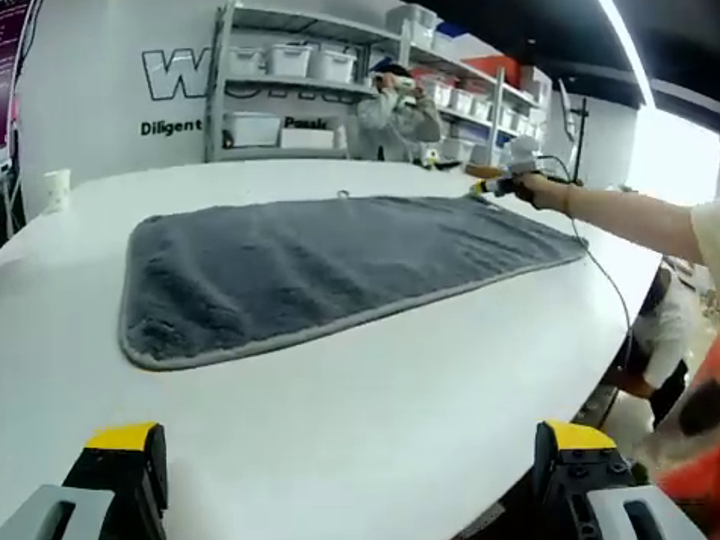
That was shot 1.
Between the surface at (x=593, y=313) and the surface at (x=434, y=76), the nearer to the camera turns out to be the surface at (x=593, y=313).
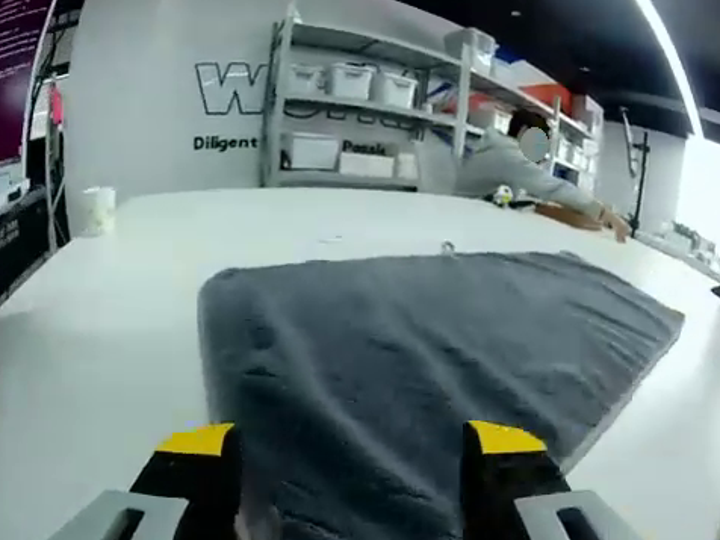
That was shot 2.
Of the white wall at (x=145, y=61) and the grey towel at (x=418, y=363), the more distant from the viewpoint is the white wall.
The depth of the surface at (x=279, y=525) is 9.8 cm.
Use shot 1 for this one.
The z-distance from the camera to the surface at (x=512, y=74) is 404.0 cm.
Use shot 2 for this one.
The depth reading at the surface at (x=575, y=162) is 337.4 cm.
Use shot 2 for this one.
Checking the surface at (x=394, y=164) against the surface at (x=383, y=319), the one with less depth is the surface at (x=383, y=319).
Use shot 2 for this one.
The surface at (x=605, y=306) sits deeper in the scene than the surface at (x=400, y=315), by 7.3 cm.
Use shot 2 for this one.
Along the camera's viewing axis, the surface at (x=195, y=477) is 6.5 cm out.
